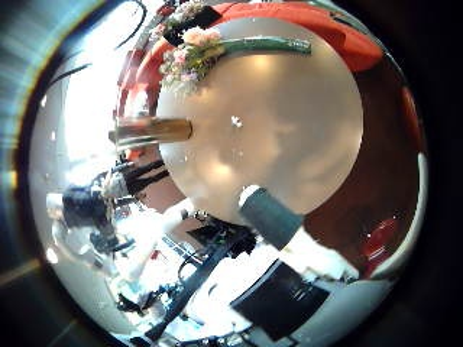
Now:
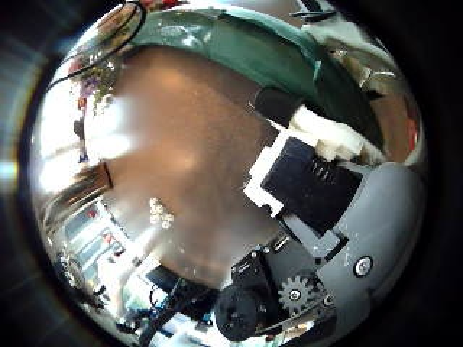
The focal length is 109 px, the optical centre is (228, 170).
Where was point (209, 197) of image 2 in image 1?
[259, 106]
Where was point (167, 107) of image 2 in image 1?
[243, 83]
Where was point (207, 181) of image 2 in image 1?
[258, 100]
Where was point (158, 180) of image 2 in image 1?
[238, 107]
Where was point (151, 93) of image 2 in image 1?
[236, 80]
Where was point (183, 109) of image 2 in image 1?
[249, 83]
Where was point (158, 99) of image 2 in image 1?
[239, 81]
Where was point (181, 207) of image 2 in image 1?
[248, 115]
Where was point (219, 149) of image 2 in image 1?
[261, 90]
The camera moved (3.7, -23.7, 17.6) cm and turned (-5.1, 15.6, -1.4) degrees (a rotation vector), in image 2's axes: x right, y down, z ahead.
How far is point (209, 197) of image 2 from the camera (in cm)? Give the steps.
In image 1: (259, 106)
Lens distortion: too large to triangulate
Depth by eye ≈ 10.2 cm
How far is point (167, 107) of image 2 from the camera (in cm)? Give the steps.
In image 1: (243, 83)
Lens distortion: too large to triangulate
Depth by eye ≈ 8.3 cm
